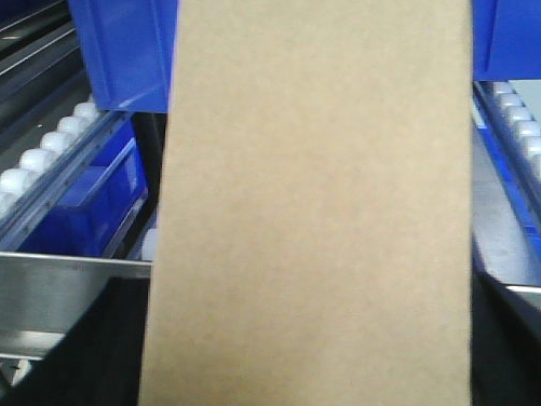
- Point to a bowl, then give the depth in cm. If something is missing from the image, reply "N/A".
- N/A
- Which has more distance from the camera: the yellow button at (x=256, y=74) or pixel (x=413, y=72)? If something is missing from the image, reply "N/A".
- N/A
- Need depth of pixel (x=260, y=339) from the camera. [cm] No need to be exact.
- 8 cm.
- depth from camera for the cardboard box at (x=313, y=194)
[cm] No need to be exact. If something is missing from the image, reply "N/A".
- 8 cm.
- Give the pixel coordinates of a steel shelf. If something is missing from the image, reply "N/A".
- (x=34, y=273)
